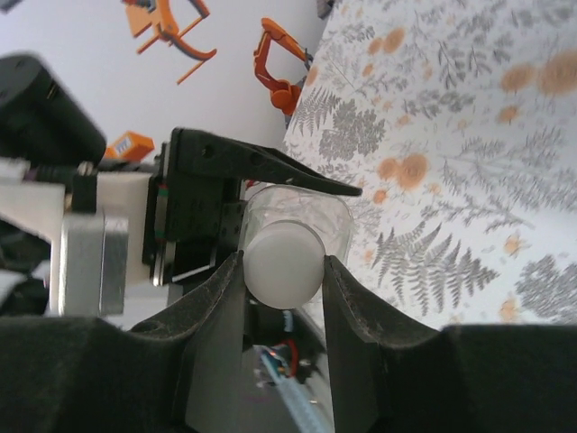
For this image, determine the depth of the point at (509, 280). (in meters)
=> That's 0.316 meters.
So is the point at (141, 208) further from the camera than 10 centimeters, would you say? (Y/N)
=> Y.
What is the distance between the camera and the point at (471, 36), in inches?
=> Maybe 16.1 inches.
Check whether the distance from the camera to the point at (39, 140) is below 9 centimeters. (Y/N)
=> N.
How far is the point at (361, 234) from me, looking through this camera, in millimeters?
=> Around 491 millimeters.
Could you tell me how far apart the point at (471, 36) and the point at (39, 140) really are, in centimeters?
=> Around 44.4 centimeters, point to point.
